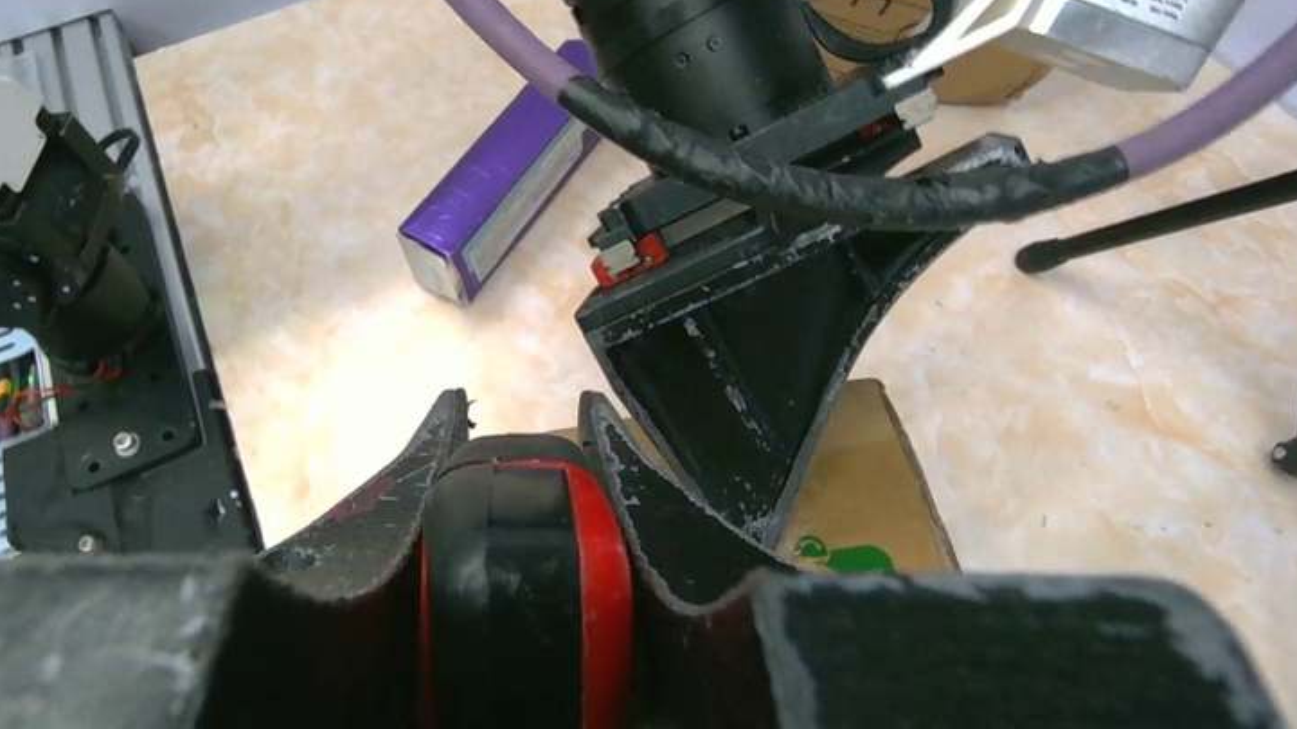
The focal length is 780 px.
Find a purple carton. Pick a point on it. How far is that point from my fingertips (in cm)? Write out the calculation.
Where the fingertips would meet: at (533, 410), depth: about 14.9 cm
Purple carton: at (502, 197), depth: about 44.8 cm
Ahead = object depth - fingertip depth = 44.8 - 14.9 = 29.9 cm
Right of the fingertips: about -2.6 cm
Down from the fingertips: about -8.1 cm
Total distance = sqrt(ahead^2 + right^2 + down^2) = sqrt(29.9^2 + (-2.6)^2 + (-8.1)^2) = 31.1 cm
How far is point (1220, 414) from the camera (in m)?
0.41
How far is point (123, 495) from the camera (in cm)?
41.3
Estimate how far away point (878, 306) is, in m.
0.17
